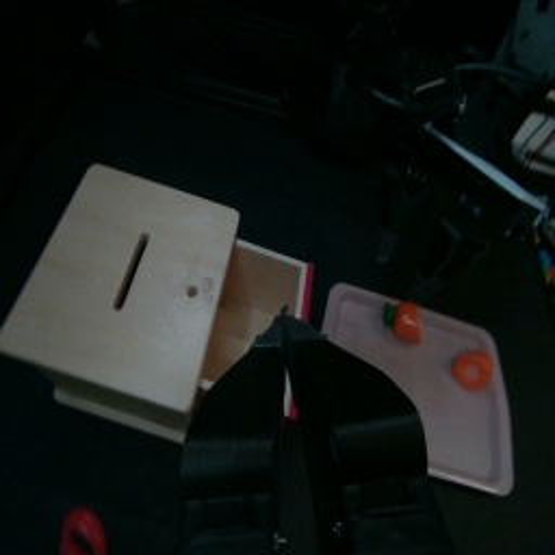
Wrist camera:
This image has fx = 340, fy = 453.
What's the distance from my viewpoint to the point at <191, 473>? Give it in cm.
About 7 centimetres
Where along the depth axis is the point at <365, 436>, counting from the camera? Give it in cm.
About 7 centimetres
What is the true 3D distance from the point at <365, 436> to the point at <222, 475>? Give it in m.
About 0.03 metres
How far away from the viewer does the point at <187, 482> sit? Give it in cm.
About 7 centimetres
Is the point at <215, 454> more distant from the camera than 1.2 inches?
Yes
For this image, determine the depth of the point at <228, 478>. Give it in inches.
About 3 inches
